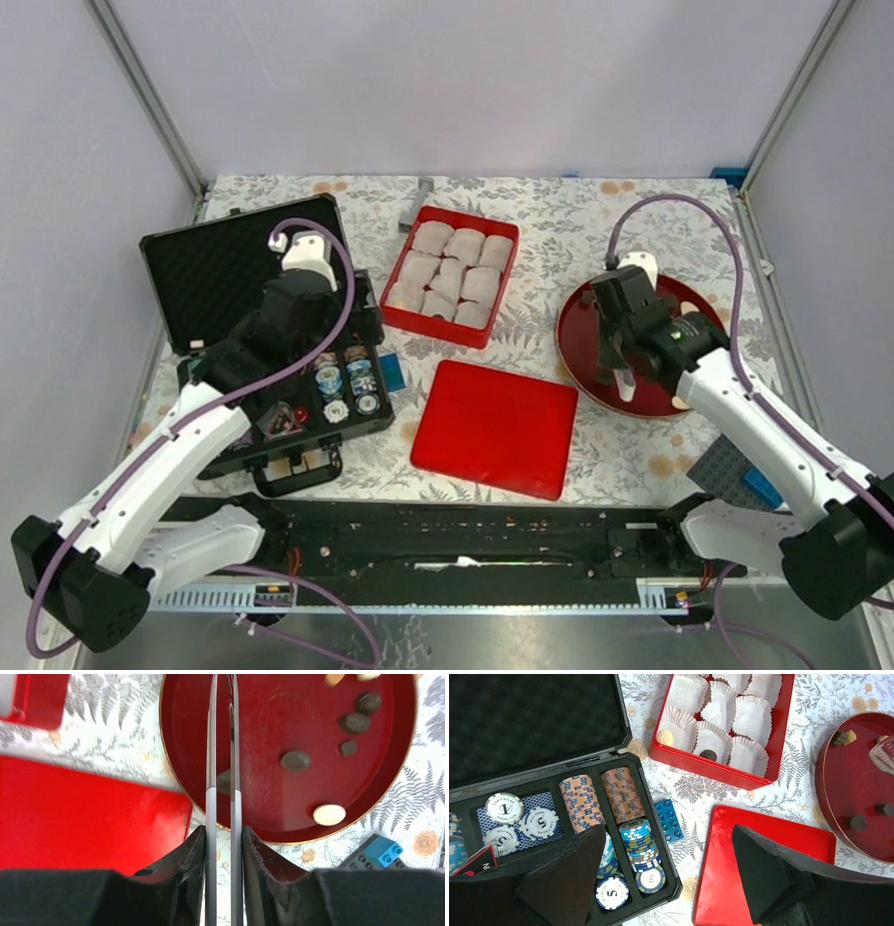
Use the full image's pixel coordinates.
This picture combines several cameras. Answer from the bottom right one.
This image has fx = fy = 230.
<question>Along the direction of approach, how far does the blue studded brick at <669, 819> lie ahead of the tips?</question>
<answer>118 mm.</answer>
